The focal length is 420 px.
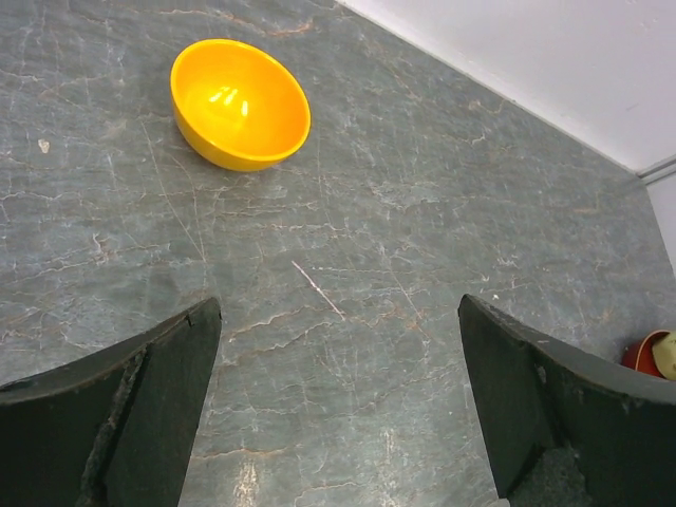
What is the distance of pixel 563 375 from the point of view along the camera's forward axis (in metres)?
0.082

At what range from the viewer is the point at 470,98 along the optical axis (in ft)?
1.992

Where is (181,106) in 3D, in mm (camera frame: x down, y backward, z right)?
(-106, -293, -116)

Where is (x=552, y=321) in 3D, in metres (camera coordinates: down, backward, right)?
(0.085, -0.521, 0.265)

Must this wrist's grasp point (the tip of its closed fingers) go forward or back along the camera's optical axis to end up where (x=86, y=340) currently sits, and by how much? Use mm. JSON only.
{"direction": "forward", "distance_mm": 116}

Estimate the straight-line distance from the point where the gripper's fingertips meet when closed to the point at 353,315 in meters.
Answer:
0.228

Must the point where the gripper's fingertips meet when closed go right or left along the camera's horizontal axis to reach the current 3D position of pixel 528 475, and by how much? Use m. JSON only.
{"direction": "right", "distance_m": 0.044}

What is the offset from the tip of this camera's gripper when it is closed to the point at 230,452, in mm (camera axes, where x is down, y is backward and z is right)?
(119, -136, -77)

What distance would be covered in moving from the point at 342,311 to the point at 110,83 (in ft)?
0.885

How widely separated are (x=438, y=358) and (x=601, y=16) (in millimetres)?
530

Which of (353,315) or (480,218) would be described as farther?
(480,218)

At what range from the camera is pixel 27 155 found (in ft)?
0.935

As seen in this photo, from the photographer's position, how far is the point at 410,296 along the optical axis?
41.6 centimetres

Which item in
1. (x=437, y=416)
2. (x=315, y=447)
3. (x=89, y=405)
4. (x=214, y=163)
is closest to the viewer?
(x=89, y=405)

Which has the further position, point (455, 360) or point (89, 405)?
point (455, 360)

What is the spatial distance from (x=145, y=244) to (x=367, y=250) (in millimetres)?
199

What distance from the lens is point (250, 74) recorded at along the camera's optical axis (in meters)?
0.354

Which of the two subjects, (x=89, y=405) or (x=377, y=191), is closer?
(x=89, y=405)

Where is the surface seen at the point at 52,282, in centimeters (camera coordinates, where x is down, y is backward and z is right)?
(1.8, -26.7, -19.0)

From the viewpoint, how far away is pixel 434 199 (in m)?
0.486

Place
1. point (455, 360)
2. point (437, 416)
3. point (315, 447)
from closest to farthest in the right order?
point (315, 447)
point (437, 416)
point (455, 360)

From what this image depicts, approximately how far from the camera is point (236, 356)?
0.309 metres

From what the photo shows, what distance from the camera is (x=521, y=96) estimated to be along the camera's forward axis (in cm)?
68.4

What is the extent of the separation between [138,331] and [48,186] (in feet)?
0.391

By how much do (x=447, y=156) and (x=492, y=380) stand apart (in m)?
0.451

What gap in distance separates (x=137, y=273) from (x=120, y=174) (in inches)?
3.11

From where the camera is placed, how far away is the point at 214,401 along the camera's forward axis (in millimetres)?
291
